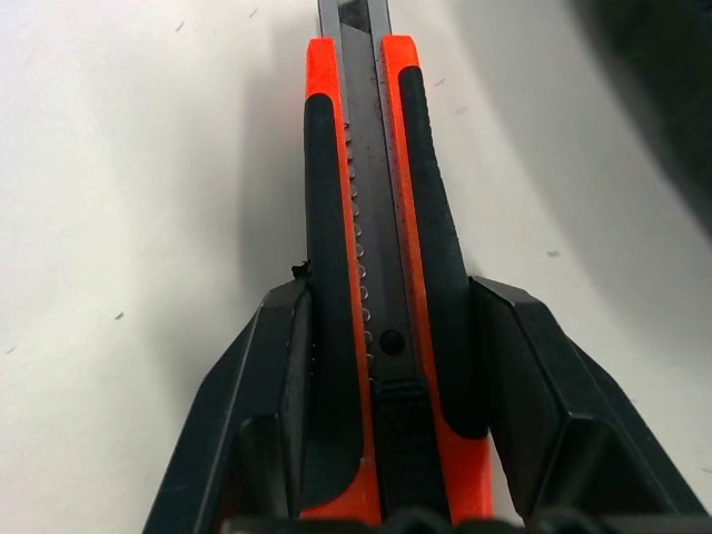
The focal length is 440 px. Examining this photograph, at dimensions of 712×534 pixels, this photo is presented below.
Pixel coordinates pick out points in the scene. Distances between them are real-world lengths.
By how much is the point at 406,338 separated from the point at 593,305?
0.05m

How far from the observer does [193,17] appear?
132 millimetres

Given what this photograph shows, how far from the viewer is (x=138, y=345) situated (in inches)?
4.00

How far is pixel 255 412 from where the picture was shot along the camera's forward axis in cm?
6.1

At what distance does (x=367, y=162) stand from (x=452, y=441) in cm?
6.3

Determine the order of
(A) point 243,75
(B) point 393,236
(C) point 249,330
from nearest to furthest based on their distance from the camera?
(C) point 249,330
(B) point 393,236
(A) point 243,75

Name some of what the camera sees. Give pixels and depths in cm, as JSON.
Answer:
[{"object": "knife", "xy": [374, 200], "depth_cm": 10.1}]

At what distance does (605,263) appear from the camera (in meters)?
0.10

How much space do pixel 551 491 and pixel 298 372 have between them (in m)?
0.04

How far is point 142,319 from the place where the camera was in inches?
4.07

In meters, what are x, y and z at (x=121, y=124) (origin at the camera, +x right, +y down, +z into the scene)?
(-0.065, -0.041, 0.121)

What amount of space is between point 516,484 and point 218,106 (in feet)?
0.38

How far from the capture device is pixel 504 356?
7.4cm

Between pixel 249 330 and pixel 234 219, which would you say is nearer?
pixel 249 330

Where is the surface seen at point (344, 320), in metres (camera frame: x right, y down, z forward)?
(-0.002, 0.010, 0.087)

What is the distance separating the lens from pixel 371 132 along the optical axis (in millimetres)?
106

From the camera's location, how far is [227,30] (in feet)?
0.43

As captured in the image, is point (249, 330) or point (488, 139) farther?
point (488, 139)
